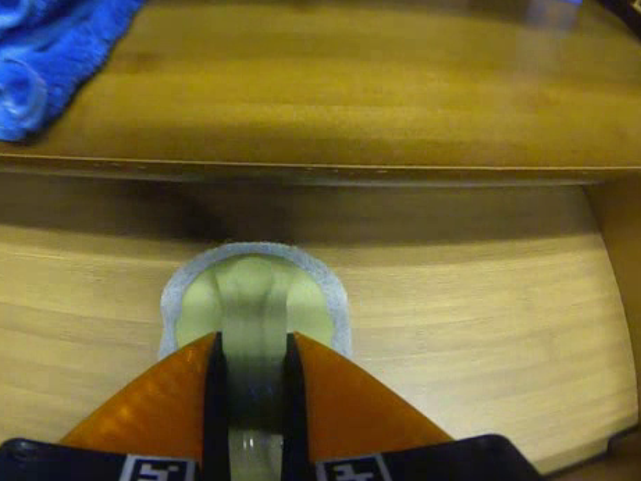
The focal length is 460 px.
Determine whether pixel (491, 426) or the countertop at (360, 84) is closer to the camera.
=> the countertop at (360, 84)
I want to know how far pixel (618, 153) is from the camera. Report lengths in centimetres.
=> 16.5 centimetres
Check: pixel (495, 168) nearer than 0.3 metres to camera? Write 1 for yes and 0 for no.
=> 1
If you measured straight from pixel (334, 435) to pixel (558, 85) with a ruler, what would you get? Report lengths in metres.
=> 0.195 metres
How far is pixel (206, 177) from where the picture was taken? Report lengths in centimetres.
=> 15.0 centimetres
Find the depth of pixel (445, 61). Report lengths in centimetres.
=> 18.7 centimetres
